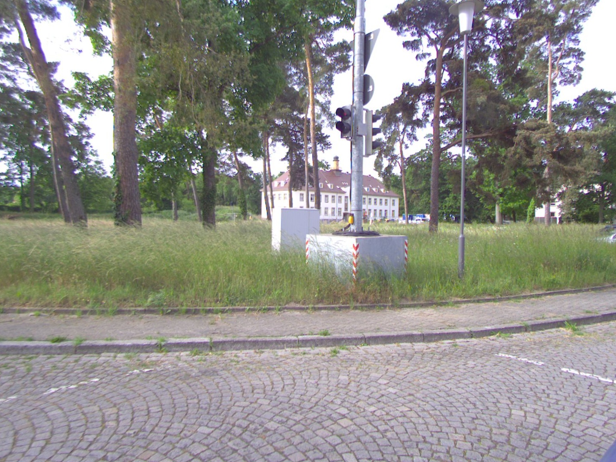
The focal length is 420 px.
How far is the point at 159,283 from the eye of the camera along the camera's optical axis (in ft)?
22.6

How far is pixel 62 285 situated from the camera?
22.0ft

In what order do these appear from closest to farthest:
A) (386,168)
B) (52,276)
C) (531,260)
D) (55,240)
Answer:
(52,276) < (55,240) < (531,260) < (386,168)

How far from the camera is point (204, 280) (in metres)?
6.95

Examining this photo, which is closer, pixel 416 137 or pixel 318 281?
pixel 318 281

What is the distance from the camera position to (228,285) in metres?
7.01

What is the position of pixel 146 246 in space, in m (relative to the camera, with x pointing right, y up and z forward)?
(-2.88, -0.27, 7.46)

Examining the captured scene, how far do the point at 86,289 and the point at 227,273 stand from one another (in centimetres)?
224

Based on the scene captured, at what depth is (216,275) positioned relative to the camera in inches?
281

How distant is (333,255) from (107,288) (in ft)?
12.2

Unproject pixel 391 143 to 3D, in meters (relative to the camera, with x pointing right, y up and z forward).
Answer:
(14.81, 14.90, 74.39)

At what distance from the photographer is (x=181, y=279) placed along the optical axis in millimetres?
7009

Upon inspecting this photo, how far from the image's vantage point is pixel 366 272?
279 inches

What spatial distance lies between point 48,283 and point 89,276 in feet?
1.94

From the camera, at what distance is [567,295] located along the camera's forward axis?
8287 millimetres

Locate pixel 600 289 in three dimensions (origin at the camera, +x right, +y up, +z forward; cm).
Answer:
(618, -119, 905)

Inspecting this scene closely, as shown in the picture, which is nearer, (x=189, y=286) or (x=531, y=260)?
(x=189, y=286)

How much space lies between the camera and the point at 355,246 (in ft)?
23.9

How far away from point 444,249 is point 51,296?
8009mm

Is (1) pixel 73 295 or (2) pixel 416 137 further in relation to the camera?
(2) pixel 416 137

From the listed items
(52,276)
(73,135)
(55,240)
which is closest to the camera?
(52,276)

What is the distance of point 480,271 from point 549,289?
1319 mm

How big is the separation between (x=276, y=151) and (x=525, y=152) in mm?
45000
